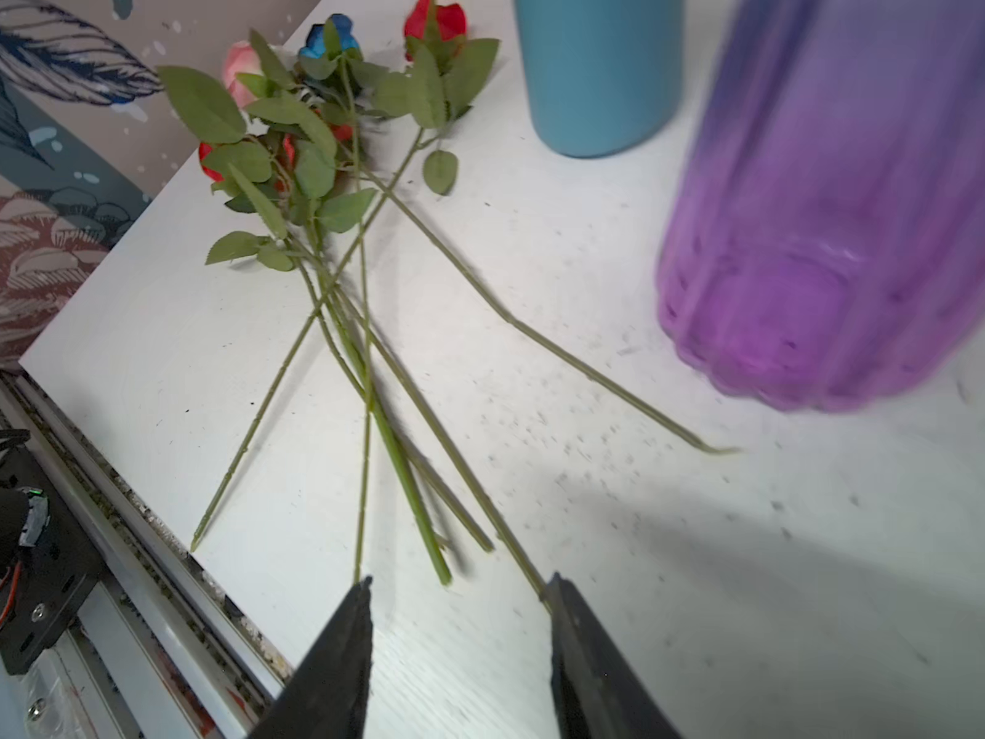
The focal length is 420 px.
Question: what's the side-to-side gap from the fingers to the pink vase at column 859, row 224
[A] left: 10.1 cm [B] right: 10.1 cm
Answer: B

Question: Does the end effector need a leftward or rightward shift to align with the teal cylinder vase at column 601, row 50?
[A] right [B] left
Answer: A

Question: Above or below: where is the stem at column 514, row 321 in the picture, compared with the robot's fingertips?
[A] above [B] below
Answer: A

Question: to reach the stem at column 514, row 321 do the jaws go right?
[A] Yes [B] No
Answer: A

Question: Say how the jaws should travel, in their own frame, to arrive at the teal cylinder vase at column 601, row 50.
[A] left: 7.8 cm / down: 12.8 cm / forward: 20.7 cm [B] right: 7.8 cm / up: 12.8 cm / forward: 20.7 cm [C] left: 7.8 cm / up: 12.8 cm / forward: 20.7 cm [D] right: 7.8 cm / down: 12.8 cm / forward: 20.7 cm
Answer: B

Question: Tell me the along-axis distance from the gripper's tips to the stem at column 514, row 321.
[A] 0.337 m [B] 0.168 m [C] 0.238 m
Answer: B

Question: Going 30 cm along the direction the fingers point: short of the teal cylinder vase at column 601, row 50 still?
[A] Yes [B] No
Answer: B

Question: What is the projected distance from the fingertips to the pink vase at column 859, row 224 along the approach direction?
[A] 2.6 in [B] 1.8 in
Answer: B

